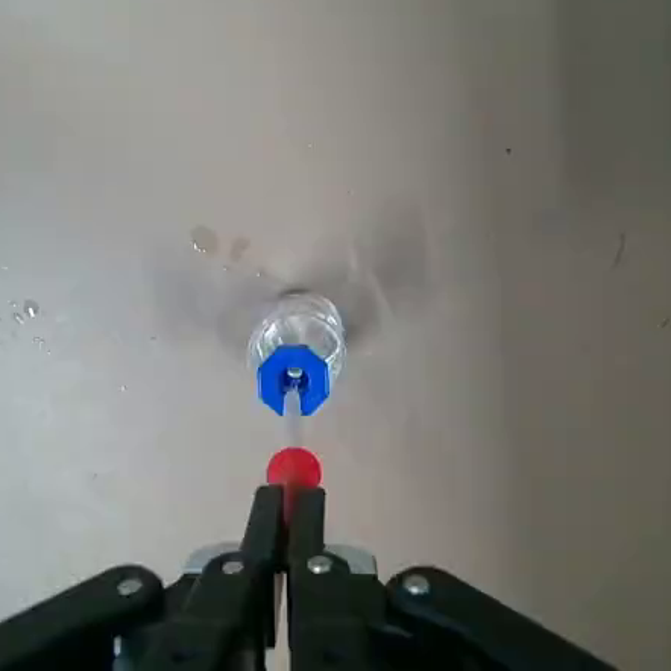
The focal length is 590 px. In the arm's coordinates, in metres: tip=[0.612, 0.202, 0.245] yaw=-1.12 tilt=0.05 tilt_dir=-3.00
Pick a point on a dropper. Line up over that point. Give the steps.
Dropper: at (293, 469)
Spot straight below the gripper: (312, 376)
Error right in the picture ≈ -0.001 m
Error up in the picture ≈ 0.008 m (measured in the arm's xy plane; from this camera angle, the point appears below the landing spot)
Picture right, in the arm's axes = (cos(yaw), sin(yaw)) = (cos(-1.12), sin(-1.12)) = (0.436, -0.900)
Picture up, in the arm's axes = (-sin(yaw), cos(yaw)) = (0.900, 0.436)
Move = error right · picture right + error up · picture up = -0.001 · (0.436, -0.900) + 0.008 · (0.900, 0.436) = (0.007, 0.004) m
Goal = tip + move = (0.612, 0.202) + (0.007, 0.004) = (0.619, 0.206) m
Distance to move = √(0.007² + 0.004²) = 0.008 m
Lined up to begin with (within 0.02 m)? 0.008 < 0.02, so yes
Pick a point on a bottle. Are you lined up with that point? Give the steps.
Bottle: at (295, 352)
Spot straight below the gripper: (312, 376)
Error right in the picture ≈ -0.008 m
Error up in the picture ≈ 0.011 m
Picture right, in the arm's axes = (cos(yaw), sin(yaw)) = (cos(-1.12), sin(-1.12)) = (0.436, -0.900)
Picture up, in the arm's axes = (-sin(yaw), cos(yaw)) = (0.900, 0.436)
Move = error right · picture right + error up · picture up = -0.008 · (0.436, -0.900) + 0.011 · (0.900, 0.436) = (0.006, 0.012) m
Goal = tip + move = (0.612, 0.202) + (0.006, 0.012) = (0.618, 0.214) m
Distance to move = √(0.006² + 0.012²) = 0.013 m
Lined up (within 0.02 m)? 0.013 < 0.02, so yes
